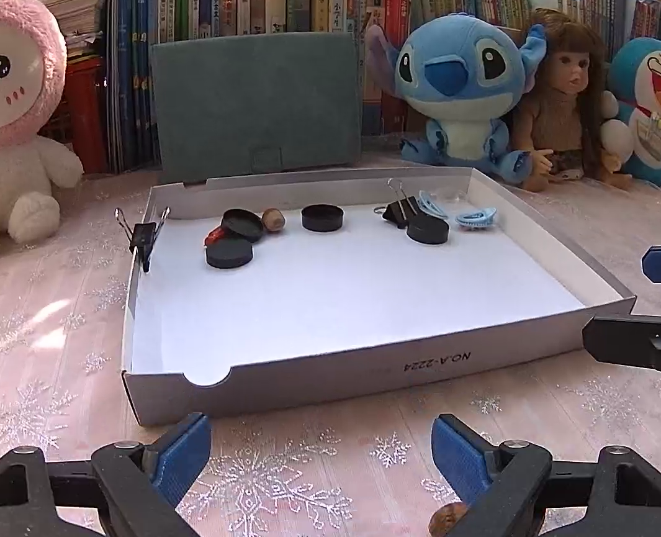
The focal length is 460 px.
Operator: What's the depth to the blue plush located at [458, 98]? No need to be exact.
Robot: 46 cm
Operator: Calculate the distance from the open black lid located at [242, 224] to the shallow tray located at [359, 367]. No need to be exact.
Robot: 18 cm
Operator: For the green folder located at [259, 103] and the shallow tray located at [359, 367], whose distance to the camera is larger?
Robot: the green folder
